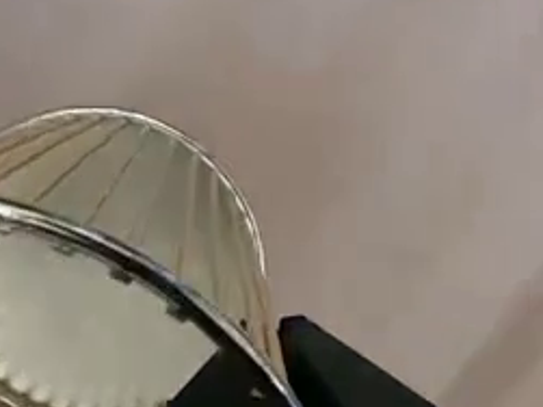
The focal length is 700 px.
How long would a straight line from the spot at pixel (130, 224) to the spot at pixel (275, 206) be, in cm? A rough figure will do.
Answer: 4 cm
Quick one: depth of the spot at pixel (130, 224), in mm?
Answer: 200 mm
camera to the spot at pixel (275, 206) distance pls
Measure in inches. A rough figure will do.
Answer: 8 in
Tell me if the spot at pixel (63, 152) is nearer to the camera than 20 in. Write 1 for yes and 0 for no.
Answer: 1
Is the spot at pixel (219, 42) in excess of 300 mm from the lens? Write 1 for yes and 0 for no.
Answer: 0
